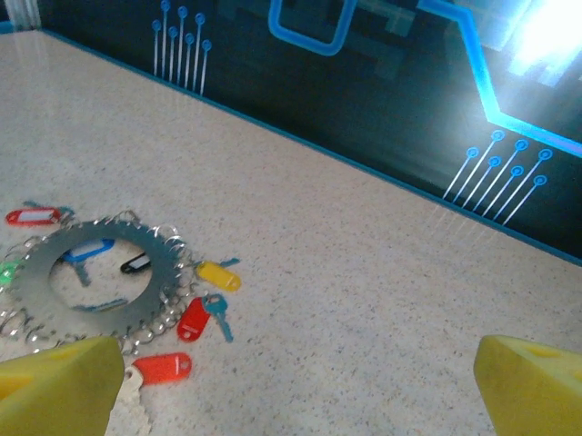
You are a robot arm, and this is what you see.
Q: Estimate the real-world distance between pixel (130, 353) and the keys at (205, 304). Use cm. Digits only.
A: 7.7
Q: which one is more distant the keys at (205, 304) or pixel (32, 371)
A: keys at (205, 304)
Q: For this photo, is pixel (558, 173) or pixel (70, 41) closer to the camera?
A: pixel (558, 173)
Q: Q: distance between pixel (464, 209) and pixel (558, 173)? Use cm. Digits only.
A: 14.3
